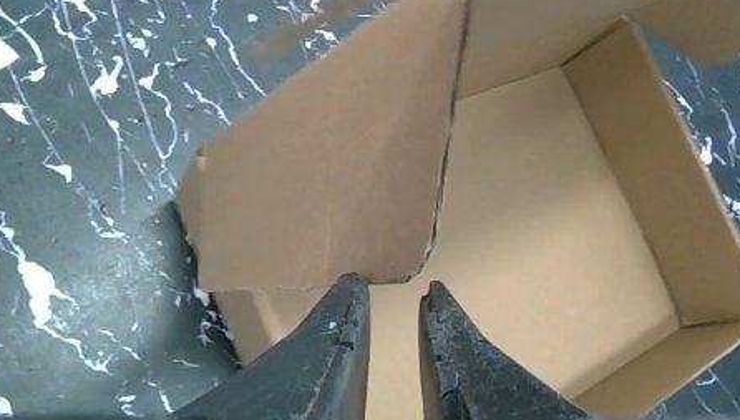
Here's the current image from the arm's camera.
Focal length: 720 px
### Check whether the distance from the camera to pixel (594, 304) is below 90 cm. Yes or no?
yes

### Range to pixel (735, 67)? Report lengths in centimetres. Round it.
51

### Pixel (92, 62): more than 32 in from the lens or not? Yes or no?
no

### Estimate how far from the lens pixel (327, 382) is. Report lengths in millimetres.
89

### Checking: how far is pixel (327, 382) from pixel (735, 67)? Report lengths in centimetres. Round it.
51

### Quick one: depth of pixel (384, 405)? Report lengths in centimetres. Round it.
35

